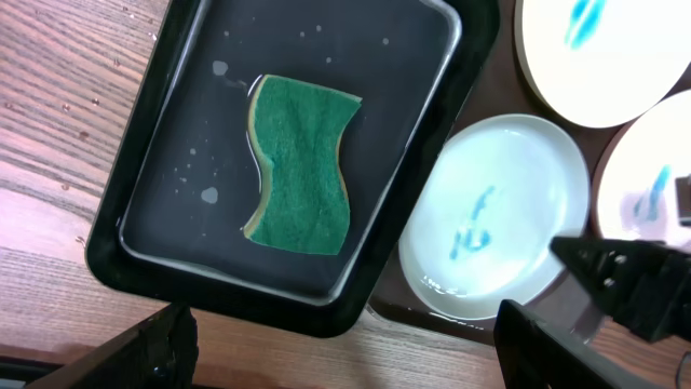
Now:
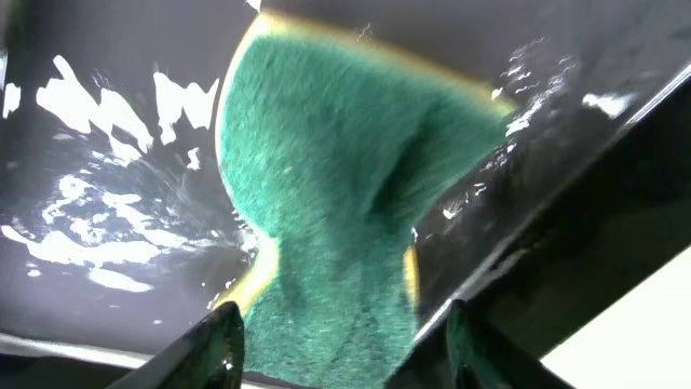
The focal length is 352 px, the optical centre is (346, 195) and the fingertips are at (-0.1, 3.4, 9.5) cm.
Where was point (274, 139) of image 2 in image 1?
[275, 111]
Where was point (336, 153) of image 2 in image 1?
[296, 118]
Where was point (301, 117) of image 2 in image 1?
[284, 103]
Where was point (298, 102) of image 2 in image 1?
[282, 98]
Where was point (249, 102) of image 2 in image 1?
[266, 98]
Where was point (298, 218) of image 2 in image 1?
[285, 144]
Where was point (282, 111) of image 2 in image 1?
[277, 101]
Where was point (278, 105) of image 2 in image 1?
[275, 99]
